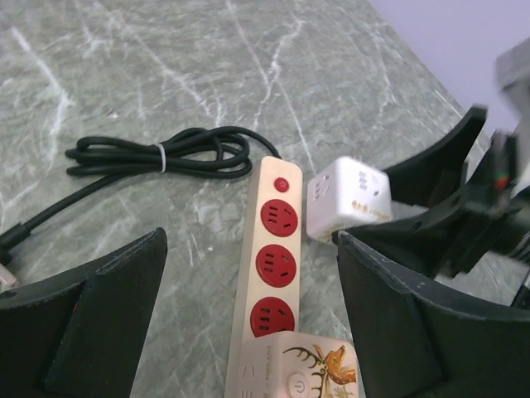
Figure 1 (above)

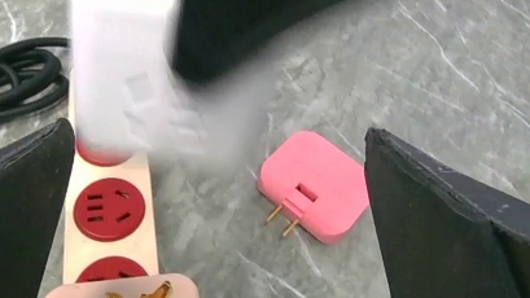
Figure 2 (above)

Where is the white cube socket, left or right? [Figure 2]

left

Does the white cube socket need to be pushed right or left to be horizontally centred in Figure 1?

left

